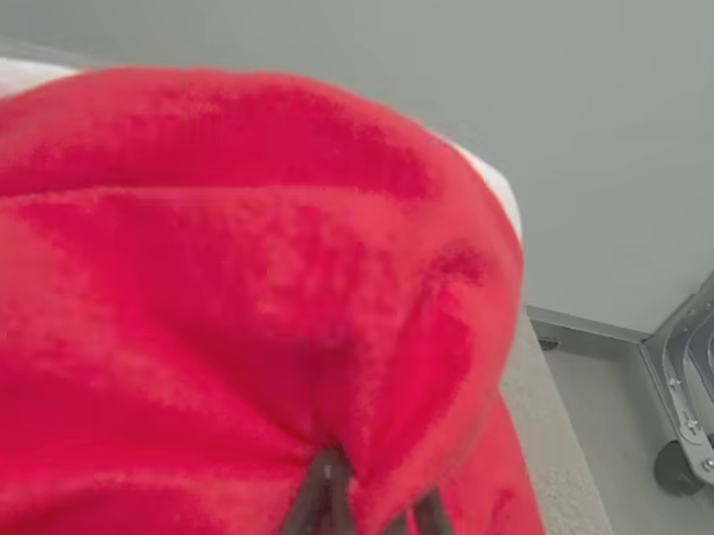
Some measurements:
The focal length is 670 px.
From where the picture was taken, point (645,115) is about 25.9 in away.
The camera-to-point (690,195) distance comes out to 28.8 in.
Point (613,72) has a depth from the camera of 24.7 in.
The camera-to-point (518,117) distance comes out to 25.4 in.
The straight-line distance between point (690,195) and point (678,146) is 2.8 in.
